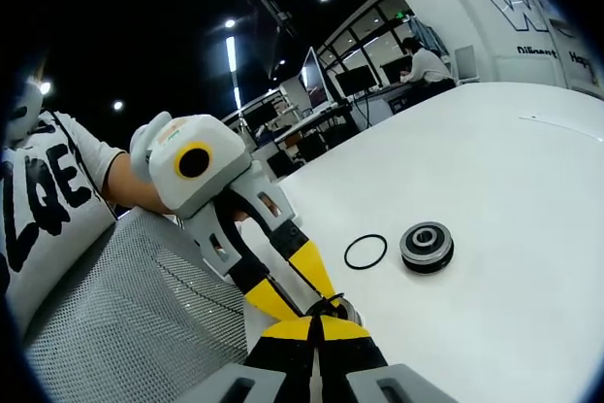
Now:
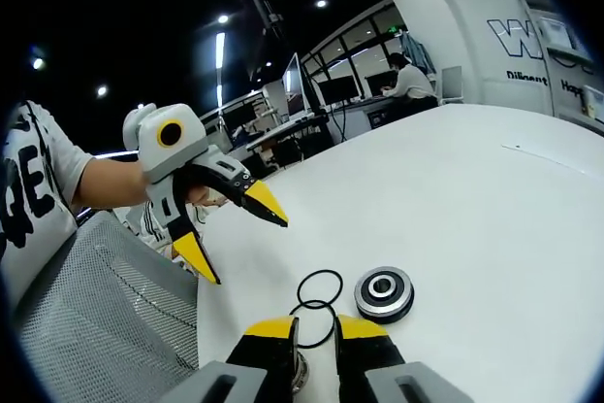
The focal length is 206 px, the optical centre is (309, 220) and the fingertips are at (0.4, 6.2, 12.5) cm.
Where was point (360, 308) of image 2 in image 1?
[406, 258]
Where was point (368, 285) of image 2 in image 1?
[412, 237]
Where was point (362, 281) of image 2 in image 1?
[405, 236]
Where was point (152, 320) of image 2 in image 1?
[193, 303]
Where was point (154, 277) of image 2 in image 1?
[196, 263]
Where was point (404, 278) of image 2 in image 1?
[444, 230]
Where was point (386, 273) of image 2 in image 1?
[427, 226]
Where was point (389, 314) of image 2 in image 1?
[432, 261]
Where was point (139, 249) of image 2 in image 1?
[180, 239]
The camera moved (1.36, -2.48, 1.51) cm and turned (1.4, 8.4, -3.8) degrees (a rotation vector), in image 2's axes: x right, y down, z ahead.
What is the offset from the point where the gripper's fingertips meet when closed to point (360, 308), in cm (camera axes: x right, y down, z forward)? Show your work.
Same point in image 1: (406, 258)
Lens distortion: small
With the camera's turn undone = (406, 258) rotated by (-1.4, -8.4, 3.8) degrees = (369, 266)
Shift in y = 266 - 308 = -42 px
Pixels from centre = 266 - 220 = 46 px
Depth = (focal length * move down - pixels from centre * move ahead) / shift = (206 * (-2.48) - 46 * 1.51) / (-42) = (-510.88 - 69.46) / (-42) = -580.34 / (-42) = 13.8 cm
Right of the camera ~ 3.7 cm
Down from the camera ~ 6.4 cm
From the fingertips = (right, down, depth) - fingertips = (3.7, 6.4, 13.8) - (0.4, 6.2, 12.5) = (3.3, 0.2, 1.3) cm
Between the fingers? maybe
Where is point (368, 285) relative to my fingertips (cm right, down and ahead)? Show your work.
Same point in image 1: (412, 237)
Lens distortion: small
With the camera's turn undone = (412, 237) rotated by (-1.4, -8.4, 3.8) degrees = (375, 246)
Shift in y = 246 - 285 = -39 px
Pixels from centre = 246 - 220 = 26 px
Depth = (focal length * move down - pixels from centre * move ahead) / shift = (206 * (-2.48) - 26 * 1.51) / (-39) = (-510.88 - 39.26) / (-39) = -550.14 / (-39) = 14.1 cm
Right of the camera ~ 4.3 cm
Down from the camera ~ 4.7 cm
From the fingertips = (right, down, depth) - fingertips = (4.3, 4.7, 14.1) - (0.4, 6.2, 12.5) = (3.9, -1.5, 1.6) cm
Between the fingers? no
